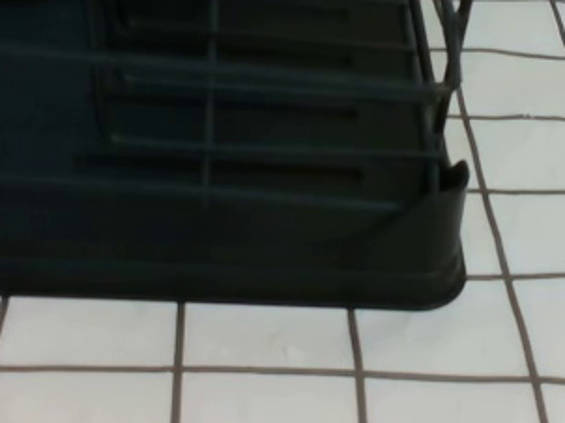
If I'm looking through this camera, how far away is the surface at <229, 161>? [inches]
It's 15.0 in away.

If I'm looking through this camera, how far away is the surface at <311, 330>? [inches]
It's 13.8 in away.

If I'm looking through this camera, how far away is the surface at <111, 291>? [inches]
It's 13.8 in away.

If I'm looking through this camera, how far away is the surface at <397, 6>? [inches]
It's 17.8 in away.

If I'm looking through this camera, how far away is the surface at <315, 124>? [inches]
It's 15.7 in away.

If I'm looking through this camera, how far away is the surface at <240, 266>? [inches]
It's 13.9 in away.

